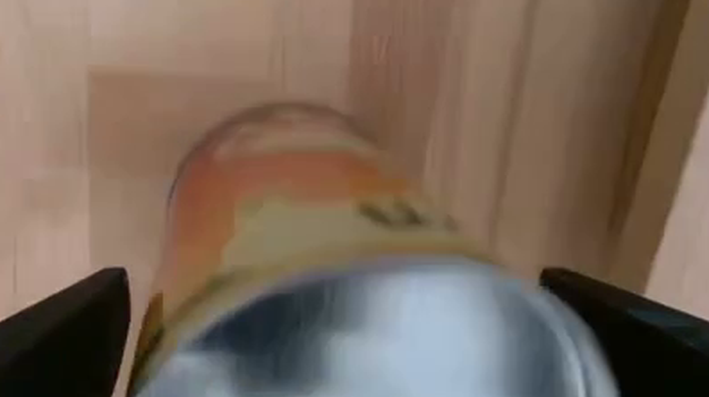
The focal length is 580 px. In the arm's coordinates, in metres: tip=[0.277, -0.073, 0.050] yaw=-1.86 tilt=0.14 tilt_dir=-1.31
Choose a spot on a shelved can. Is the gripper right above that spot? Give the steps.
Shelved can: pixel (366, 374)
Spot straight below the gripper: (344, 288)
Gap right in the picture ~ -0.005 m, after correcting for the viewing angle (in raw pixels, the point is right of the landing spot)
Gap up in the picture ~ 0.007 m, after correcting for the viewing angle (in raw pixels, the point is below the landing spot)
Picture right, in the arm's axes = (cos(yaw), sin(yaw)) = (cos(-1.86), sin(-1.86)) = (-0.285, -0.958)
Picture up, in the arm's axes = (-sin(yaw), cos(yaw)) = (0.958, -0.285)
Move = gap right * picture right + gap up * picture up = -0.005 * (-0.285, -0.958) + 0.007 * (0.958, -0.285) = (0.008, 0.003) m
New position = tip + move = (0.277, -0.073) + (0.008, 0.003) = (0.285, -0.070) m
Length of the move = sqrt(0.008**2 + 0.003**2) = 0.009 m
Lined up (within 0.02 m)? 0.009 < 0.02, so yes
